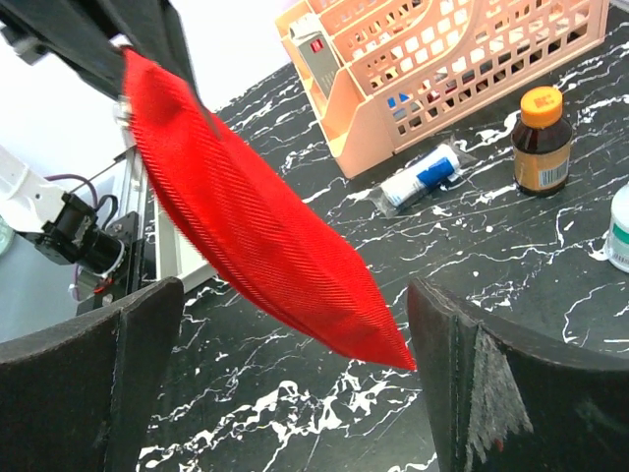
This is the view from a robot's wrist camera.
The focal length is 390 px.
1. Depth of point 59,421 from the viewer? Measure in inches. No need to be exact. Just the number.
3
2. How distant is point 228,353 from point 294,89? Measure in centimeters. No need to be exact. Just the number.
45
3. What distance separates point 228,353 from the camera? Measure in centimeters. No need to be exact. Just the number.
43
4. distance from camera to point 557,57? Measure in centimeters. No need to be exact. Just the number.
42
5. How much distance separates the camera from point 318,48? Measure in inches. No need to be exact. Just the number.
17
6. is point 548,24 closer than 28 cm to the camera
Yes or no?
no
